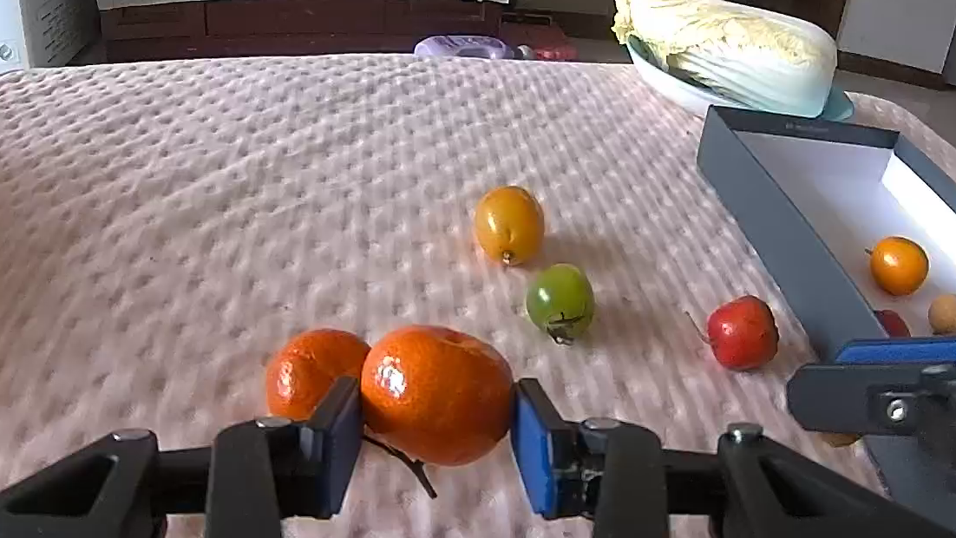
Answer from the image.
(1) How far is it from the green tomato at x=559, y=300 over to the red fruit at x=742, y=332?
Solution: about 0.076 m
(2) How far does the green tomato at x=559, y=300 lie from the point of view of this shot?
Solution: about 0.251 m
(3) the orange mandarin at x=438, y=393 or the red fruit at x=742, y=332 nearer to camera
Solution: the orange mandarin
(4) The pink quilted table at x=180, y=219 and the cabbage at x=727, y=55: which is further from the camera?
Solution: the cabbage
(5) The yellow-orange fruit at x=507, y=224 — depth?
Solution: about 0.288 m
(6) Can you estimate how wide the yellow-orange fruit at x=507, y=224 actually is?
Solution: about 0.032 m
